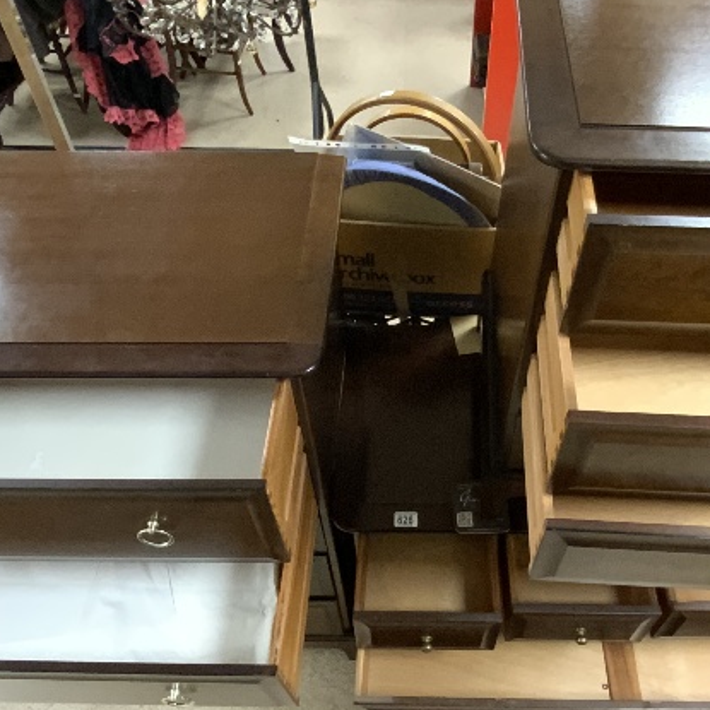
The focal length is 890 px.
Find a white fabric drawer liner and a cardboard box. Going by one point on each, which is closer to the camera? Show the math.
White fabric drawer liner: at (45, 611), depth ≈ 110.8 cm
Cardboard box: at (413, 266), depth ≈ 144.4 cm
Compare the depths: 110.8 < 144.4
Closer to the camera: white fabric drawer liner
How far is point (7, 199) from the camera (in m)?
1.081
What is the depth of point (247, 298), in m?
0.957
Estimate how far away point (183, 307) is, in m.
0.950
